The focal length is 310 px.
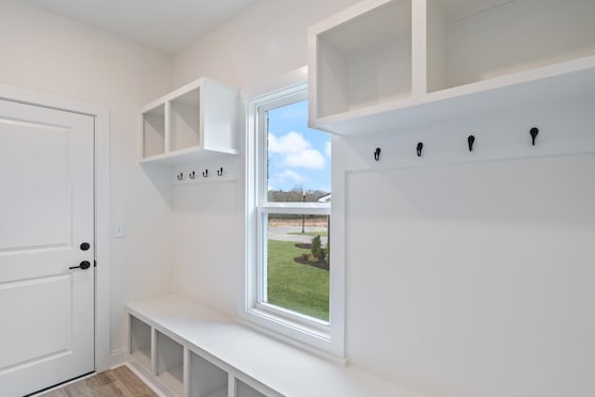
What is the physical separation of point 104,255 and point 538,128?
2.83m

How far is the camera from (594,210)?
100cm

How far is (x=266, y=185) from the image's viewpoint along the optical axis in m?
2.21

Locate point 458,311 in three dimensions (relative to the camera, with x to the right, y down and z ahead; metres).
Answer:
(0.67, 0.46, 1.28)

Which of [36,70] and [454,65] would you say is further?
[36,70]

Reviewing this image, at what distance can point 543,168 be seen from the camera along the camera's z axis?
109 cm

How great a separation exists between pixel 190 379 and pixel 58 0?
8.51 ft

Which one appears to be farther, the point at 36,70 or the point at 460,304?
the point at 36,70

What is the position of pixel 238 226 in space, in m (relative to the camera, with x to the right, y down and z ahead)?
(-0.41, 0.20, 2.21)

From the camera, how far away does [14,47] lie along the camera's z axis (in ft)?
6.94

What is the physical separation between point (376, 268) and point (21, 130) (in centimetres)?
244

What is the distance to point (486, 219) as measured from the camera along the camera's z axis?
121 cm

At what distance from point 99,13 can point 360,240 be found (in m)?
2.39

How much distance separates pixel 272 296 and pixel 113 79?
2.12 m

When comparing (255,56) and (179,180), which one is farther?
(179,180)

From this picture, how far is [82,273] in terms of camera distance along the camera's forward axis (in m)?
2.40

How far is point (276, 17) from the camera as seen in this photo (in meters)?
1.98

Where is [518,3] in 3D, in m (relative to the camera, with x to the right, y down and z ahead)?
(0.80, -0.71, 1.11)

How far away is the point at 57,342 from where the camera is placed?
7.52 feet

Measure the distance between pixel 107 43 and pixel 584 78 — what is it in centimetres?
297

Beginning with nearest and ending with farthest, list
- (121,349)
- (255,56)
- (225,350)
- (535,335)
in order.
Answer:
(535,335) < (225,350) < (255,56) < (121,349)

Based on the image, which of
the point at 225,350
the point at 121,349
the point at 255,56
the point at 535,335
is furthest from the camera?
the point at 121,349

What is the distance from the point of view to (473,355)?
125 centimetres
